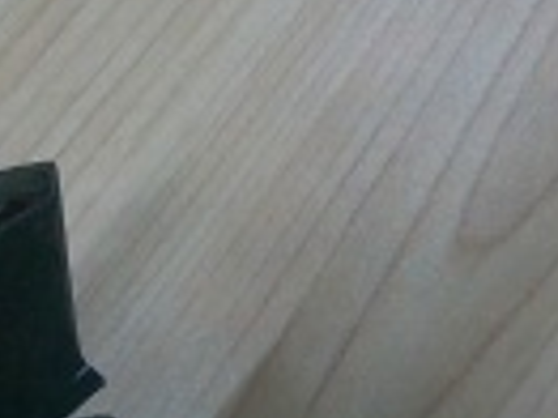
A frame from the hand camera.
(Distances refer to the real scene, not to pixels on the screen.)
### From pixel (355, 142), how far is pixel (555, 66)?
Roughly 2.9 cm.

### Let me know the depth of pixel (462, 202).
Roughly 11.5 cm.

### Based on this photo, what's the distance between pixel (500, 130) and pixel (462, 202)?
Roughly 1.1 cm.

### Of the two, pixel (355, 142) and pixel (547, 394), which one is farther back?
Pixel (355, 142).

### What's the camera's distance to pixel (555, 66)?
Roughly 12.0 cm.

